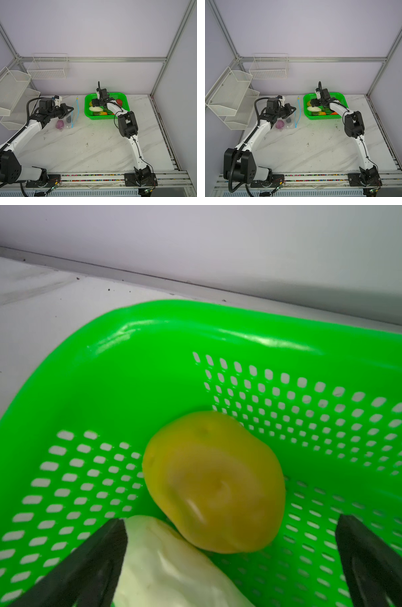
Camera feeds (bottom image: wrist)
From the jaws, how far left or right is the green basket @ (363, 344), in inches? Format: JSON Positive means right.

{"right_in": 1.9}

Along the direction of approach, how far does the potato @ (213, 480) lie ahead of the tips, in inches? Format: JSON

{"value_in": 1.0}

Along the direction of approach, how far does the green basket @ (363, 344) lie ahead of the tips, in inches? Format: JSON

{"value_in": 0.7}

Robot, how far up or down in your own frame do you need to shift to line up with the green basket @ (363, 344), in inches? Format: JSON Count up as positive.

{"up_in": 2.7}

